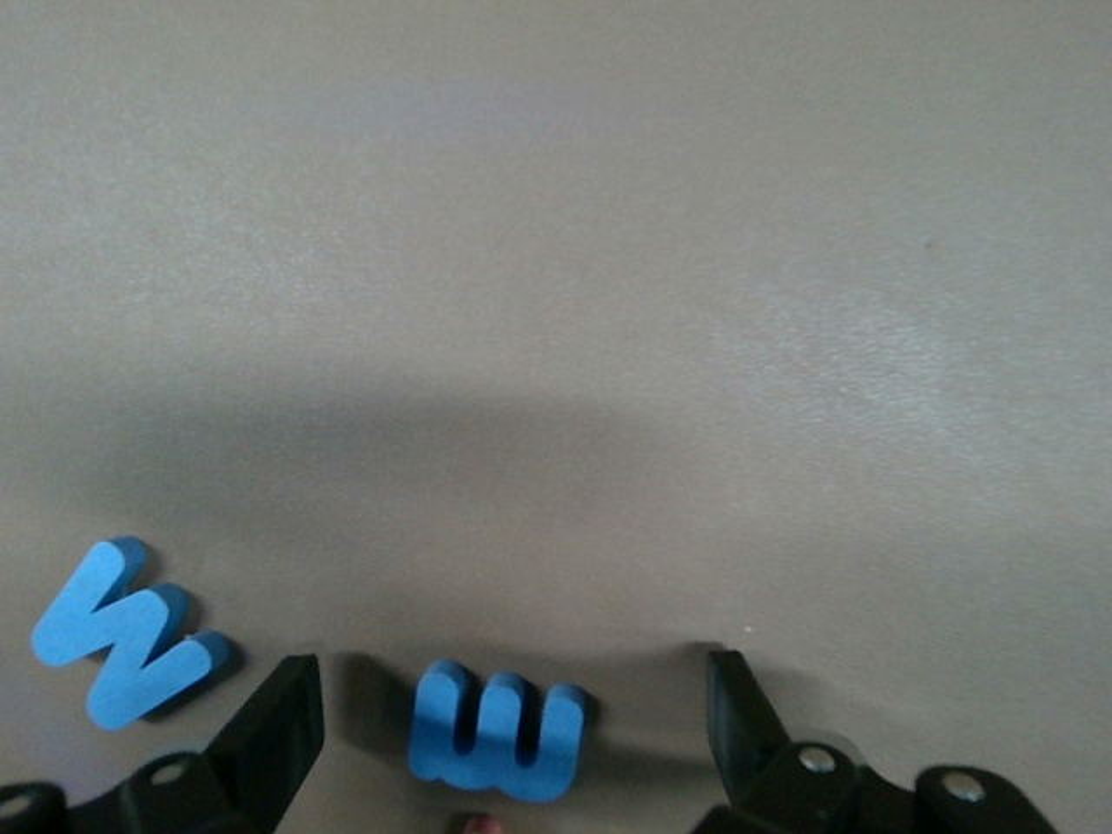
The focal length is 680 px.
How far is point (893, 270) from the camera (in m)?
0.145
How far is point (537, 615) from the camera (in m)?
0.151
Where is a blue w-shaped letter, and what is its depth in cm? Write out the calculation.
Location: (94, 615)
Opposite edges: (72, 579), (173, 696)
Span in the image = √((173 − 72)² + (696 − 579)²) = 155 px
Actual span ≈ 3.5 cm
Depth = focal length × actual span ÷ span in the image = 680 × 3.5 ÷ 155 = 15.4 cm
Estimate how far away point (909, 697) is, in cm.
14.5
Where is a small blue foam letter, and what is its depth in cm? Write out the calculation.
Location: (539, 774)
Opposite edges: (414, 717), (579, 749)
Span in the image = √((579 − 414)² + (749 − 717)²) = 168 px
Actual span ≈ 3.6 cm
Depth = focal length × actual span ÷ span in the image = 680 × 3.6 ÷ 168 = 14.6 cm
